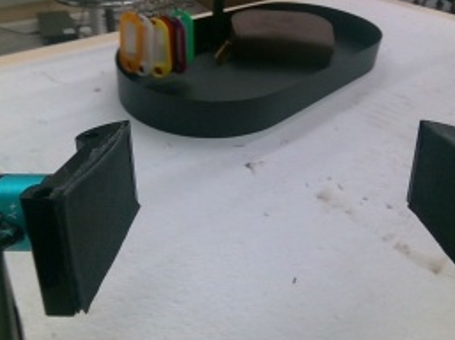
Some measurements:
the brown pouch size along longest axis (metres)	0.10
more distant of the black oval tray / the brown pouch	brown pouch
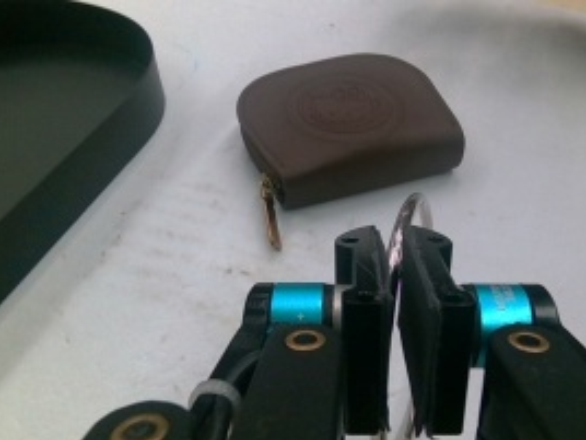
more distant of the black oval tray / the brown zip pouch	black oval tray
